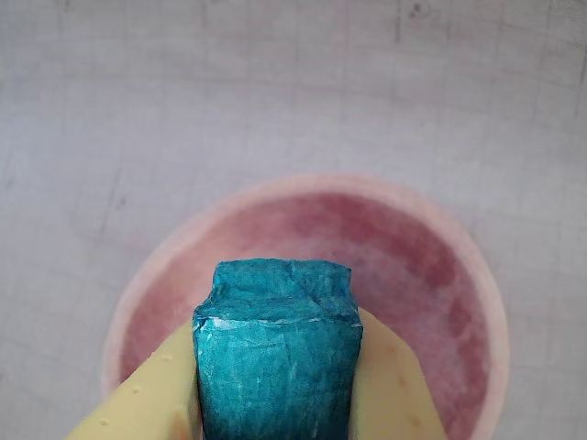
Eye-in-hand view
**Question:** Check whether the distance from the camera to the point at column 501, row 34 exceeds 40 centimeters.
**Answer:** nope

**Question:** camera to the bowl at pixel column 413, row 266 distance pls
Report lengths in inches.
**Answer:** 8.7 inches or so.

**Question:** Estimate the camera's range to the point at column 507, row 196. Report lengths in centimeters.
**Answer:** It's about 22.7 centimeters away.

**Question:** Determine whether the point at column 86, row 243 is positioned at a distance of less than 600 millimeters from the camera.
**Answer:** yep

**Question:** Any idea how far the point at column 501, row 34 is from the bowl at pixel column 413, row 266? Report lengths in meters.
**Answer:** Around 0.071 meters, point to point.

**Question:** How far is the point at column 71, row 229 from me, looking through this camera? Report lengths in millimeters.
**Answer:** About 241 millimeters.

